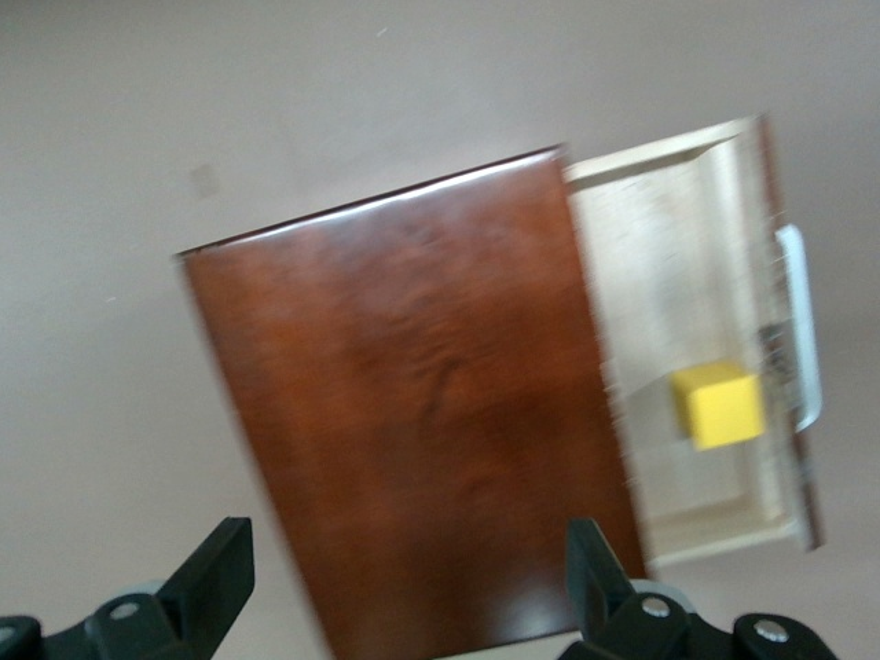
Q1. Which side would I find the block near [719, 406] on relative to my fingers, left or right?
A1. Right.

Q2. how far in front of the tool tip is the block near [719, 406], along the approach
Round it. Say it as you would aloud.
A2. Twenty-four centimetres.

